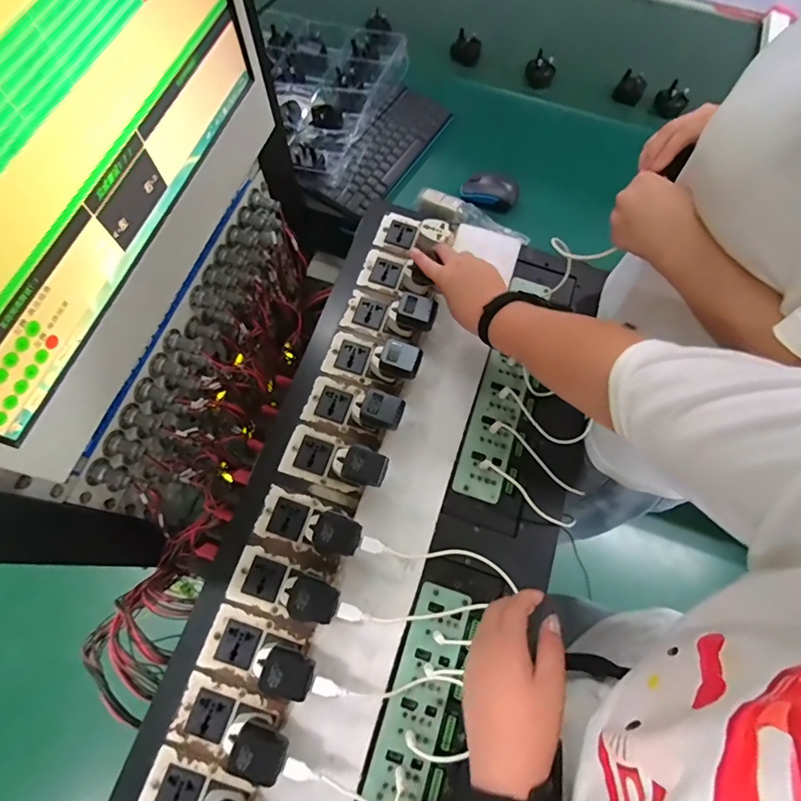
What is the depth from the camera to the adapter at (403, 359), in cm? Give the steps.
Edge pixels: (378, 357), (422, 357)
Physical size across the line of sight ≈ 5.3 cm
Size in pixels = 422 − 378 = 44 px
Focal length ≈ 450 px
Distance = focal length × physical size ÷ size in pixels = 450 × 5.3 ÷ 44 = 54.2 cm
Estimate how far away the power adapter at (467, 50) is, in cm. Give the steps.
Edge pixels: (474, 35), (458, 64)
Physical size across the line of sight ≈ 6.4 cm
Size in pixels = √((474 − 458)² + (64 − 35)²) = 33 px
Distance = focal length × physical size ÷ size in pixels = 450 × 6.4 ÷ 33 = 87.3 cm
